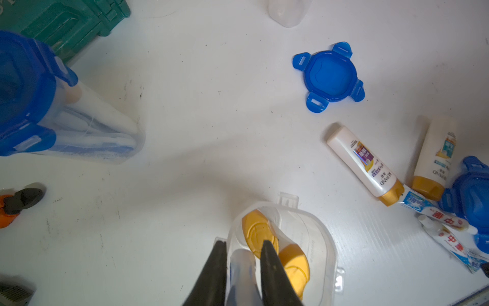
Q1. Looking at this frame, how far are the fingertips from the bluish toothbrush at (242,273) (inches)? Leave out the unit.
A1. 0.7

